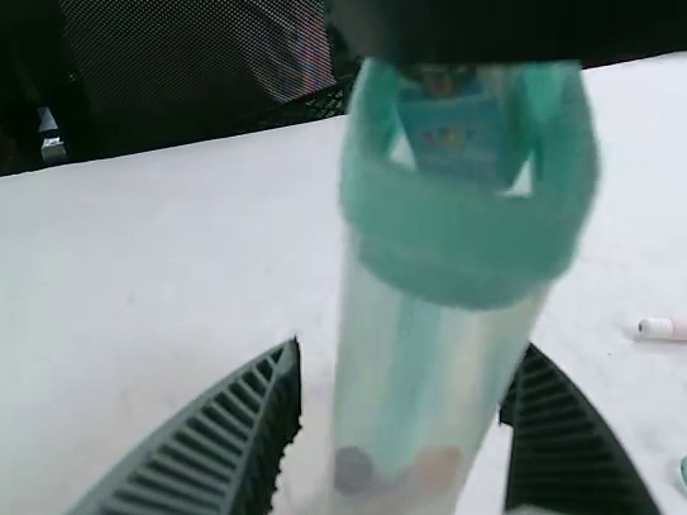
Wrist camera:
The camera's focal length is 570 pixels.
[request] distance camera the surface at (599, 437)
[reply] 89 mm
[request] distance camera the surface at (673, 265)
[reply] 355 mm
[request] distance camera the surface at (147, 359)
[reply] 315 mm
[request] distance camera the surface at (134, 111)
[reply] 636 mm
